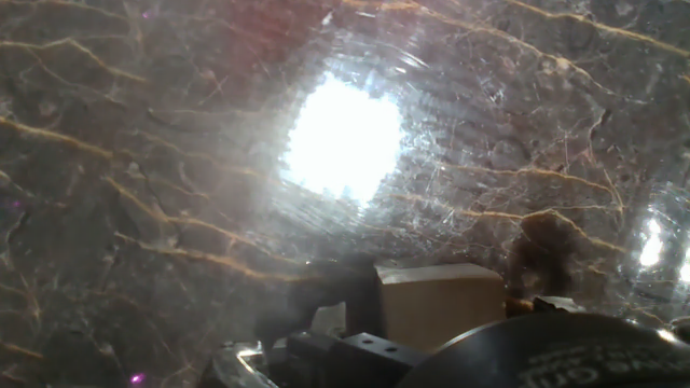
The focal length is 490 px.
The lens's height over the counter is 24.7 centimeters.
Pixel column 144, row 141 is 0.0 centimeters above the counter.
